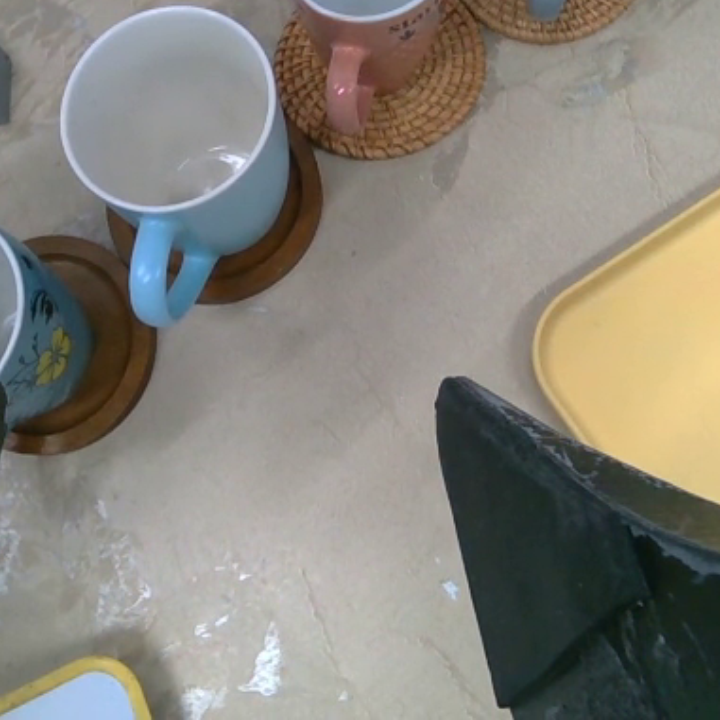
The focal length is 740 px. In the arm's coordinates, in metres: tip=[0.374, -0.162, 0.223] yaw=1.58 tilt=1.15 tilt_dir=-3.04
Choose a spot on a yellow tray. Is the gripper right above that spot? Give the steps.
Yellow tray: pixel (696, 360)
Spot straight below the gripper: (321, 459)
Error right in the image ≈ 0.165 m
Error up in the image ≈ 0.039 m
Image right, in the arm's axes = (cos(yaw), sin(yaw)) = (cos(1.58), sin(1.58)) = (-0.009, 1.000)
Image up, in the arm's axes = (-sin(yaw), cos(yaw)) = (-1.000, -0.009)
Move = error right * image right + error up * image up = 0.165 * (-0.009, 1.000) + 0.039 * (-1.000, -0.009) = (-0.040, 0.165) m
Target = tip + move = (0.374, -0.162) + (-0.040, 0.165) = (0.334, 0.003) m
Distance to move = sqrt((-0.040)^2 + 0.165^2) = 0.170 m
Lined up (within 0.02 m)? 0.170 >= 0.02, so no
